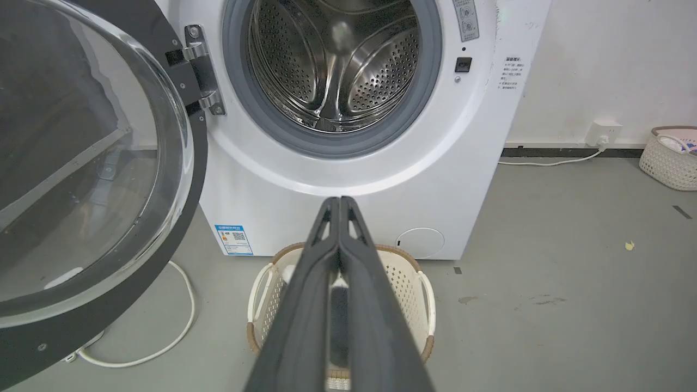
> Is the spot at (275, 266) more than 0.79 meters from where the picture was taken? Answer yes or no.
No.
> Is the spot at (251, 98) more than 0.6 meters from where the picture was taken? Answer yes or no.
No.
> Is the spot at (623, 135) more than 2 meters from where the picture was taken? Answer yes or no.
No.
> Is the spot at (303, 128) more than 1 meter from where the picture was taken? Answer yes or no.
No.
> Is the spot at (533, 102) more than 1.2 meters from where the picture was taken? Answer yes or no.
No.
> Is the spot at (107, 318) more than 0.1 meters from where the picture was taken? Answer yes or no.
Yes.
